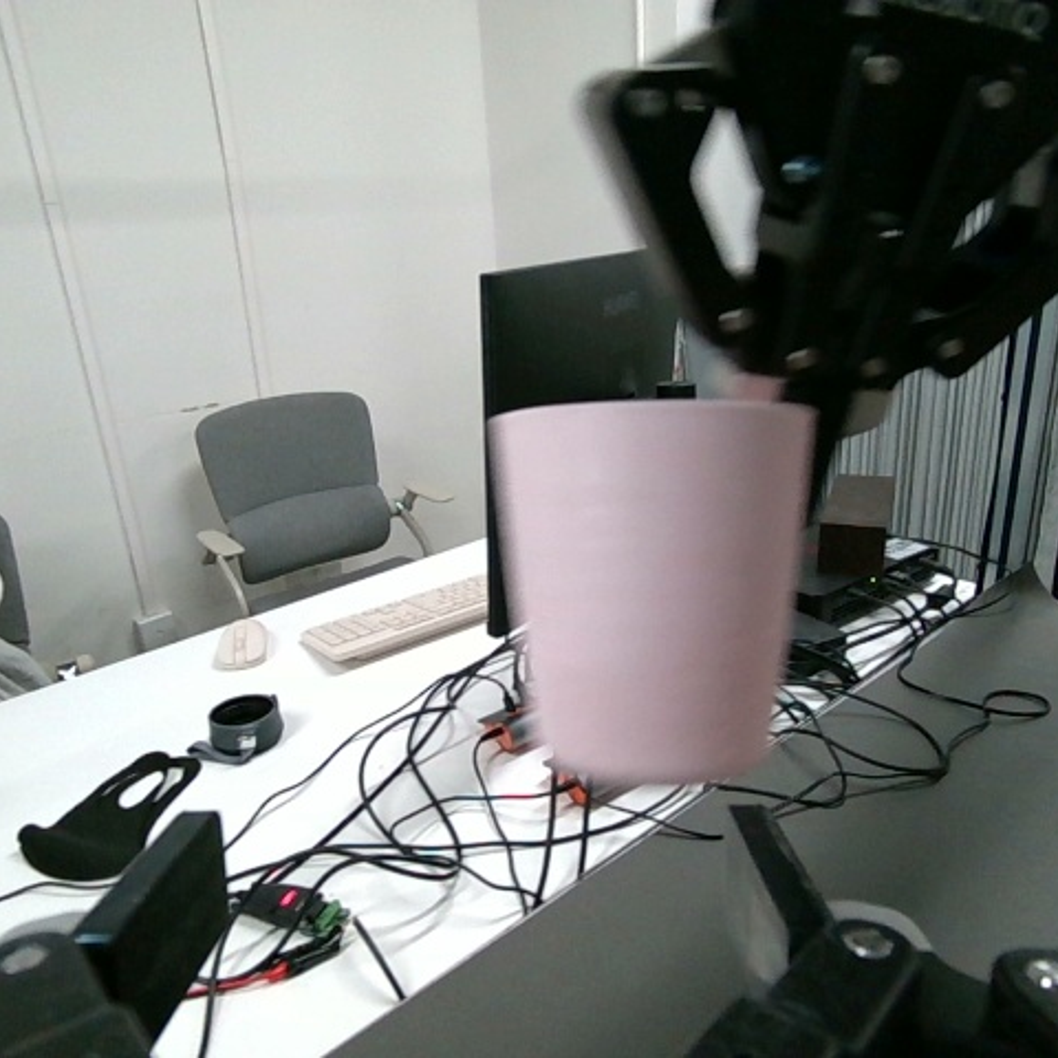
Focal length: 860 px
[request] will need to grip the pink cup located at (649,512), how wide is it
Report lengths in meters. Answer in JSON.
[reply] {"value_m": 0.062}
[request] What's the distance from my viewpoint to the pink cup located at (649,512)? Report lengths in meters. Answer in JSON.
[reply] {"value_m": 0.171}
